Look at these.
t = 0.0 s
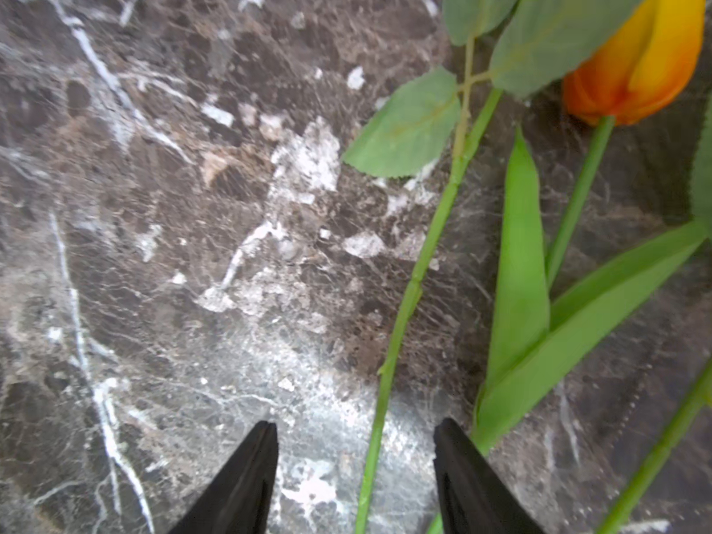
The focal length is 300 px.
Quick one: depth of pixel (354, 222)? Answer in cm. 13.7
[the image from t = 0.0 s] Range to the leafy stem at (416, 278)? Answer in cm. 13.4
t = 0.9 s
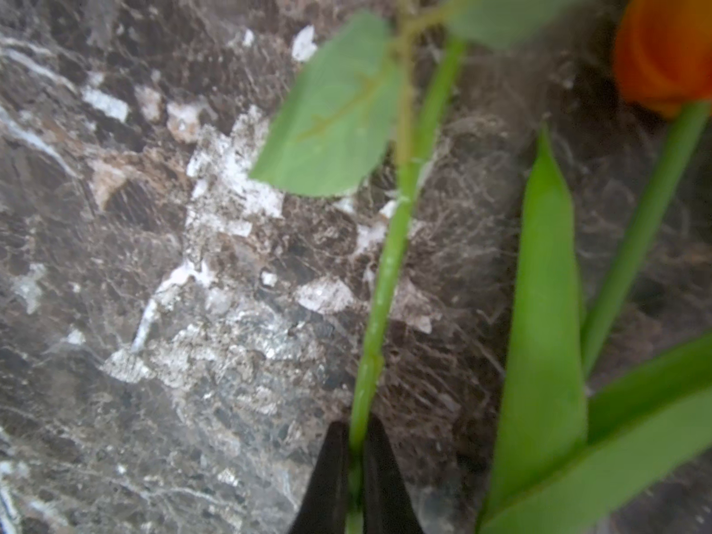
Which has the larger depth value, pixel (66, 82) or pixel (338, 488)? pixel (66, 82)
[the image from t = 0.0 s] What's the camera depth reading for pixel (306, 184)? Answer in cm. 13.9
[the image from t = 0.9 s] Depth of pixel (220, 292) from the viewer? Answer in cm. 9.9
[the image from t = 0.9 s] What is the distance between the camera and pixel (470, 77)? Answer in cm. 8.3
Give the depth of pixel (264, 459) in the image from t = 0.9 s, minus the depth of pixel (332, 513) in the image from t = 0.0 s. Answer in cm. -3.9
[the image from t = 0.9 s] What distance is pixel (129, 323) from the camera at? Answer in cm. 10.5
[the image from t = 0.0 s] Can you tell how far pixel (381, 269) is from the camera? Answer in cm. 13.6
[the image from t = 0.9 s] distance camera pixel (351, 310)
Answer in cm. 9.5
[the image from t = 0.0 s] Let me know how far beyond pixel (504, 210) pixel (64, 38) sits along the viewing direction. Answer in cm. 3.5
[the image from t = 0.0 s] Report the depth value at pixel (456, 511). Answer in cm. 8.1
